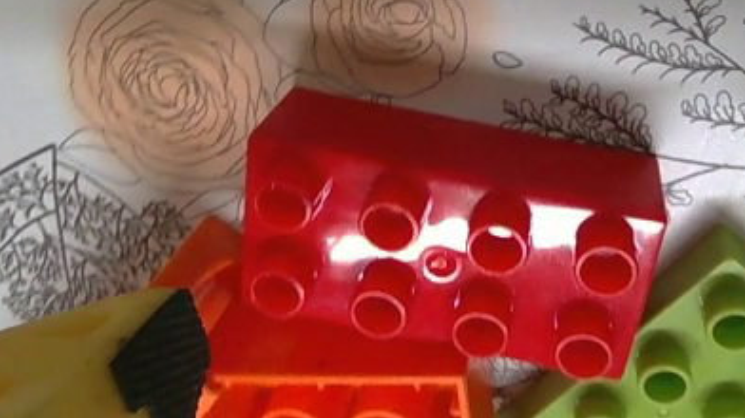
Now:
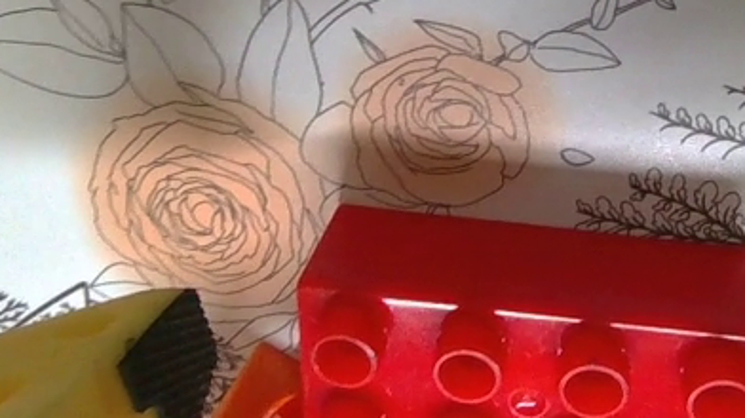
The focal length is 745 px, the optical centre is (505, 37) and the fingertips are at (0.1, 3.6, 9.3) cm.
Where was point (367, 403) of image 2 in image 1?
[300, 252]
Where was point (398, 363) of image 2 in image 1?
[329, 217]
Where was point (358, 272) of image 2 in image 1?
[303, 134]
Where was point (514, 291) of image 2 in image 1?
[437, 163]
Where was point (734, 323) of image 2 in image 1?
[624, 204]
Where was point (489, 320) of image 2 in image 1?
[413, 185]
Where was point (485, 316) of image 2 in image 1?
[410, 181]
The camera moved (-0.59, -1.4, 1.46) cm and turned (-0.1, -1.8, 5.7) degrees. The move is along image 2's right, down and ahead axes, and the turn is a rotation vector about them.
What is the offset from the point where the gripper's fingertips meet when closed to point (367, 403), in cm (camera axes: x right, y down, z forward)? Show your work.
In image 1: (300, 252)
Lens distortion: small
With the camera's turn undone = (300, 252) rotated by (0.1, 1.8, -5.7) degrees = (347, 267)
Disparity in y = 267 − 403 = -136 px
Pixels from centre = 267 − 37 = 230 px
Depth = (focal length × move down − pixels from centre × move ahead) ÷ disparity = (745 × (-1.4) − 230 × 1.46) ÷ (-136) = (-1043 − 335.8) ÷ (-136) = -1378.8 ÷ (-136) = 10.1 cm
Right of the camera = (x − centre x) × depth ÷ focal length = (367 − 505) × 10.1 ÷ 745 = -1.9 cm
Down from the camera = (y − centre y) × depth ÷ focal length = (403 − 37) × 10.1 ÷ 745 = 5.0 cm
From the fingertips = (right, down, depth) − fingertips = (-1.9, 5.0, 10.1) − (0.1, 3.6, 9.3) = (-2.0, 1.4, 0.8) cm
Would the fingertips close on that exact spot? maybe
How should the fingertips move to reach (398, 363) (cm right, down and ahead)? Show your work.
In image 1: (329, 217)
Lens distortion: small
With the camera's turn undone = (329, 217) rotated by (0.1, 1.8, -5.7) degrees = (372, 230)
Disparity in y = 230 − 363 = -133 px
Pixels from centre = 230 − 37 = 193 px
Depth = (focal length × move down − pixels from centre × move ahead) ÷ disparity = (745 × (-1.4) − 193 × 1.46) ÷ (-133) = (-1043 − 281.78) ÷ (-133) = -1324.78 ÷ (-133) = 10.0 cm
Right of the camera = (x − centre x) × depth ÷ focal length = (398 − 505) × 10.0 ÷ 745 = -1.4 cm
Down from the camera = (y − centre y) × depth ÷ focal length = (363 − 37) × 10.0 ÷ 745 = 4.4 cm
From the fingertips = (right, down, depth) − fingertips = (-1.4, 4.4, 10.0) − (0.1, 3.6, 9.3) = (-1.5, 0.8, 0.7) cm
Would the fingertips close on that exact spot? yes
